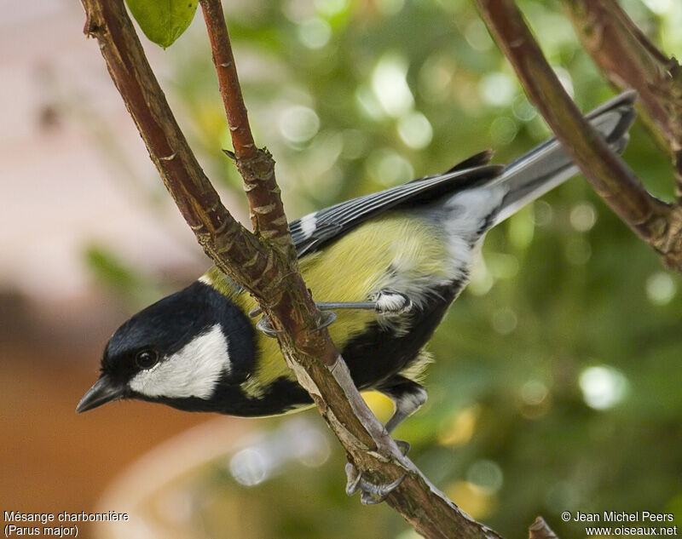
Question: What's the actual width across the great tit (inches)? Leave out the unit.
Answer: 1.9

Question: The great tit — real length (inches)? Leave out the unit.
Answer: 5.2

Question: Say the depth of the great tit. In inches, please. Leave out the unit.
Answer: 11.0

